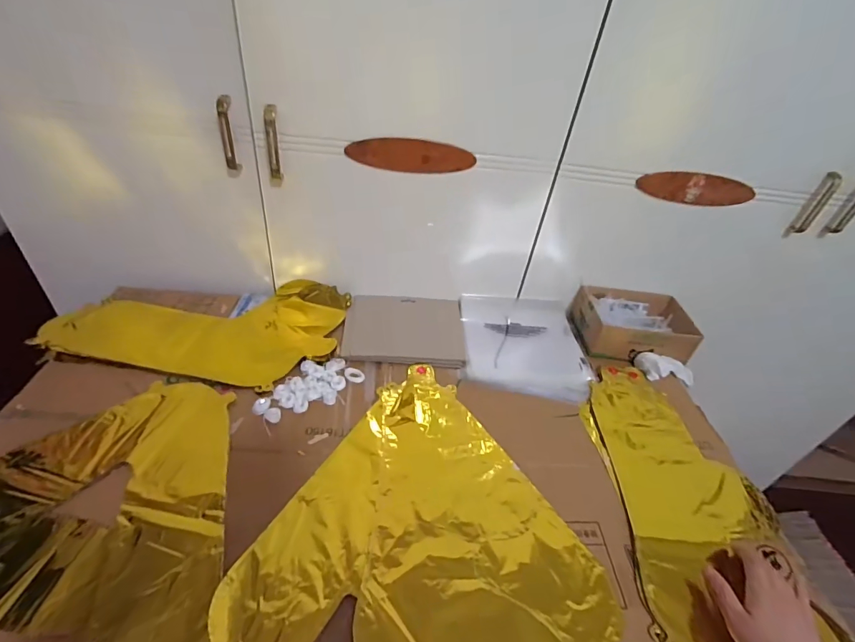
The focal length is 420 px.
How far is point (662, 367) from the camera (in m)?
0.716
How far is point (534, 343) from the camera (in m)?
0.721
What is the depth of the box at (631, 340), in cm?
77.5
